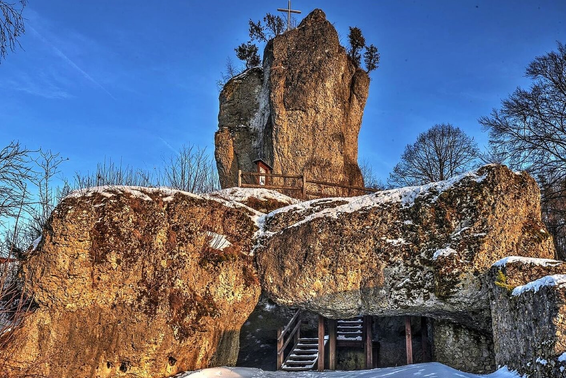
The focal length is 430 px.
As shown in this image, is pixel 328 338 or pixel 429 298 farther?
pixel 328 338

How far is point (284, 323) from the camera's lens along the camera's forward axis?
15.2 meters

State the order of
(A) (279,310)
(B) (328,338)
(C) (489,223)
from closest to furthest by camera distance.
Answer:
(C) (489,223) → (A) (279,310) → (B) (328,338)

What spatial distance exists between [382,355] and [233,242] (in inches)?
323

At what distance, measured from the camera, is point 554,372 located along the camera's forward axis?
6.15m

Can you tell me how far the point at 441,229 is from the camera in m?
10.3

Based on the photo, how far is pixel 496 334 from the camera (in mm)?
8741

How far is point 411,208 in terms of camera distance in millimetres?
10803

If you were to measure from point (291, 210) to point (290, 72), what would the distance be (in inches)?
538

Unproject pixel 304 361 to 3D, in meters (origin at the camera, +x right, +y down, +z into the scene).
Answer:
(0.69, 5.51, 13.89)

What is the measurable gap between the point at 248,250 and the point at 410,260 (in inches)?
167

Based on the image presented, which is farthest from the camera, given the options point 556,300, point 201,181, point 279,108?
point 279,108

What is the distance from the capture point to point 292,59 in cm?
2416

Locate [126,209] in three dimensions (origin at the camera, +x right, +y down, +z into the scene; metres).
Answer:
(-3.93, 0.50, 10.94)

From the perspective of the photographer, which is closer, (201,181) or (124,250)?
(124,250)

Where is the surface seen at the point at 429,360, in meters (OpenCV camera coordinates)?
(4.44, 5.20, 13.11)

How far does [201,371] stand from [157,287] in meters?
2.27

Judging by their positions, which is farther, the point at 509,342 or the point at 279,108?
the point at 279,108

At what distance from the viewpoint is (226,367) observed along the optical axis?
1122 cm

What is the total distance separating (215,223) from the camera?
39.2 ft

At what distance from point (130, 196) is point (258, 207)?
13.6 ft

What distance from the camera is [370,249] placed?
1064 cm

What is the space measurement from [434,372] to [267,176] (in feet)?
46.9
